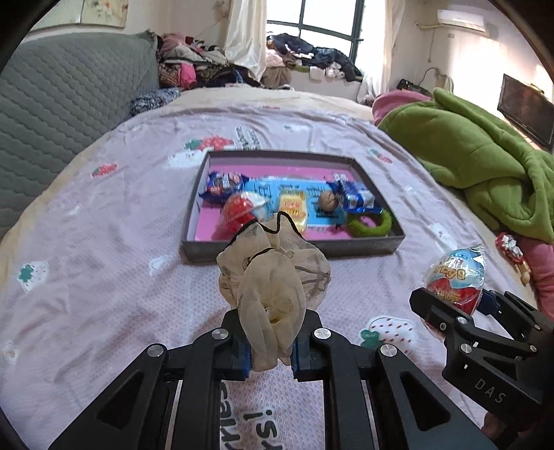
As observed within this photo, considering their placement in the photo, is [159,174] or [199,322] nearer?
[199,322]

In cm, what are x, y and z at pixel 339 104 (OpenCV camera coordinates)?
(39.6, -80.7, 106.7)

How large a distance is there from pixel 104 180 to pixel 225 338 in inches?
17.65

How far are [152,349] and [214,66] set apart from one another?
1.94 m

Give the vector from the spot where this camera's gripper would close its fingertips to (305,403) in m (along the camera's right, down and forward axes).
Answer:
(0.027, 0.104, 0.007)

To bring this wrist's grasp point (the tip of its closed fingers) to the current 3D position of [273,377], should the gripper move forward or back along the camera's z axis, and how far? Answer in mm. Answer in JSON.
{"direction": "forward", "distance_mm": 25}

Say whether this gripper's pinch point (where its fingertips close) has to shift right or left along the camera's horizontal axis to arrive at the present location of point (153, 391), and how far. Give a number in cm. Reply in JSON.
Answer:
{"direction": "left", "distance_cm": 3.7}

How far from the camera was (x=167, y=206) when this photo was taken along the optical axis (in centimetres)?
29.5

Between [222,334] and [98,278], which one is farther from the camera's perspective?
[98,278]

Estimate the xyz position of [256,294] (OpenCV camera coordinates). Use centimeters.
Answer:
(-0.7, 2.3, 8.3)

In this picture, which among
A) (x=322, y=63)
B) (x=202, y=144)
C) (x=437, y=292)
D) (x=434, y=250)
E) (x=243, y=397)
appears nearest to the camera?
(x=437, y=292)

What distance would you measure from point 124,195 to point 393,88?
10.943ft

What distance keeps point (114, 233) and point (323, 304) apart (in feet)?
0.96

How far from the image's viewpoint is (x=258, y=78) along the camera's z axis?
171.7 centimetres

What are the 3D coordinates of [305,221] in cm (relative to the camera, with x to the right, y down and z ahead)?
(3.9, -2.1, 26.6)

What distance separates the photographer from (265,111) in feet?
2.17

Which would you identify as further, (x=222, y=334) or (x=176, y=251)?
(x=176, y=251)

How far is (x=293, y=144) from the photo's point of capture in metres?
0.49

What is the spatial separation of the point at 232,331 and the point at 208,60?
198.3 cm

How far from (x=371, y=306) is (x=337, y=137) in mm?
492

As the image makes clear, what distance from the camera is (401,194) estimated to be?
388mm

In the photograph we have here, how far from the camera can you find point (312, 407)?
5.31 inches

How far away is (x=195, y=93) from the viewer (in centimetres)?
106.4

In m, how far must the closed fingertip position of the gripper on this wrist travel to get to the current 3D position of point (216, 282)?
0.11

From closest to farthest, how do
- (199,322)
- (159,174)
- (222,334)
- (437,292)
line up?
(222,334)
(437,292)
(199,322)
(159,174)

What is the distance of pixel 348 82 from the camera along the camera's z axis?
6.904 ft

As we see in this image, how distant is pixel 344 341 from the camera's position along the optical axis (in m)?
0.07
